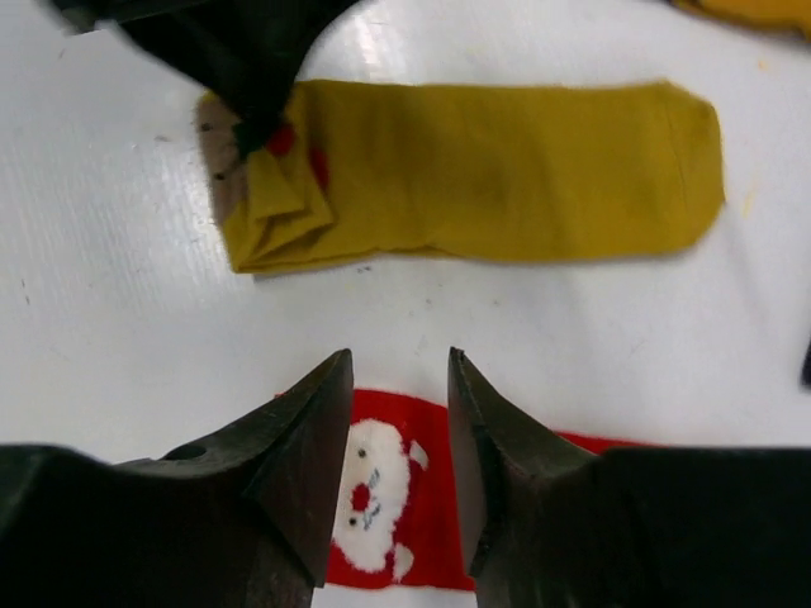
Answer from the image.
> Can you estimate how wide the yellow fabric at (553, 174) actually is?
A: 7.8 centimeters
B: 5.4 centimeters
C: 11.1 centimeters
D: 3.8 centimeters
A
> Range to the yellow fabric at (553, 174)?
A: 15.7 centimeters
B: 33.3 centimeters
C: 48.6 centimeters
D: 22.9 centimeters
D
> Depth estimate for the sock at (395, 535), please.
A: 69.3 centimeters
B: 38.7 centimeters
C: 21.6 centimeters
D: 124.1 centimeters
C
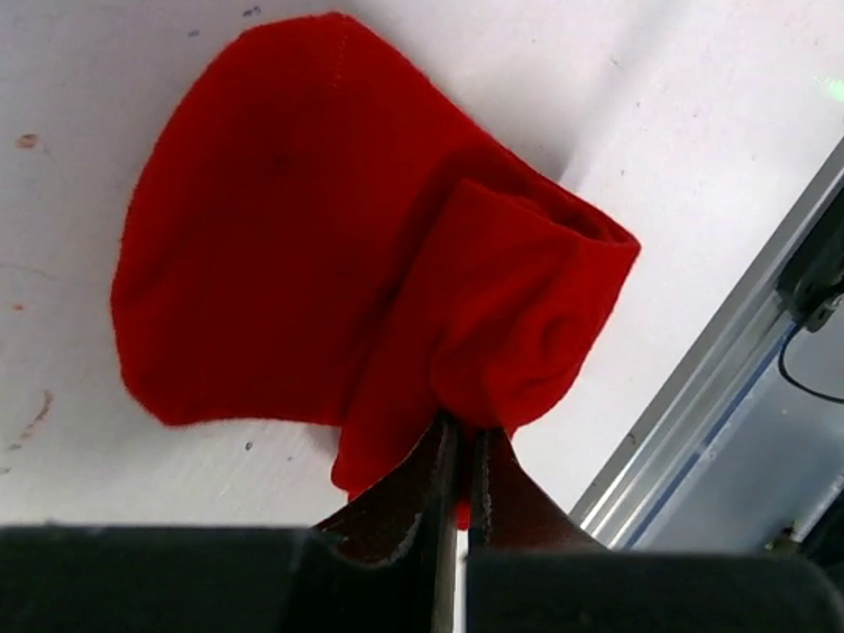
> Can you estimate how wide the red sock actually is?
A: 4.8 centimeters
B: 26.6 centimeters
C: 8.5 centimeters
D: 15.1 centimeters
C
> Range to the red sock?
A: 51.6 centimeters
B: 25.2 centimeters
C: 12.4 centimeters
C
